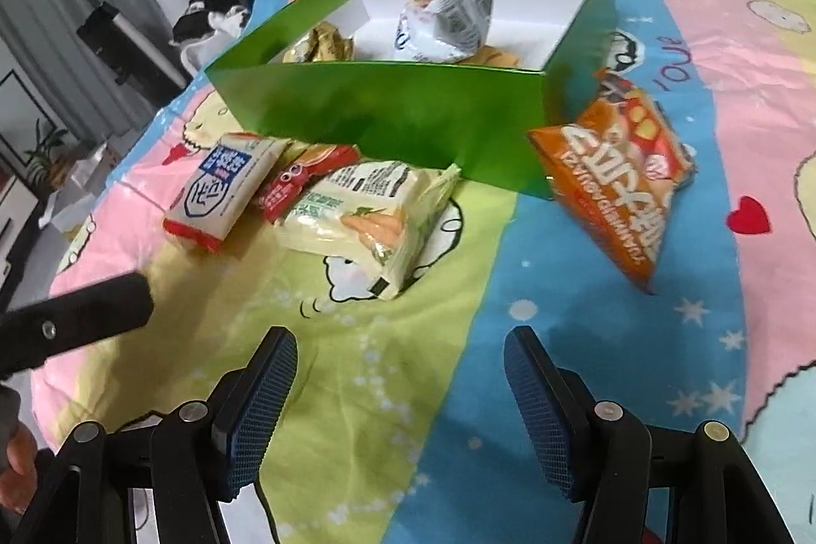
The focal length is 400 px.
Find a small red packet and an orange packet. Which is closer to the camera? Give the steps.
Small red packet: at (303, 182), depth ≈ 20.8 cm
Orange packet: at (619, 176), depth ≈ 13.0 cm
Comparison: 13.0 < 20.8
Answer: orange packet
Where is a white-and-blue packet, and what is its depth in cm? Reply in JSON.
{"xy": [219, 195], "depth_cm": 23.1}
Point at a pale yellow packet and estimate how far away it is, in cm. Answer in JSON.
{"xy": [374, 221], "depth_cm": 17.9}
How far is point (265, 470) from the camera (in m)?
0.136
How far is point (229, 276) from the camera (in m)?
0.223
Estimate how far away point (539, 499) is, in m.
0.107
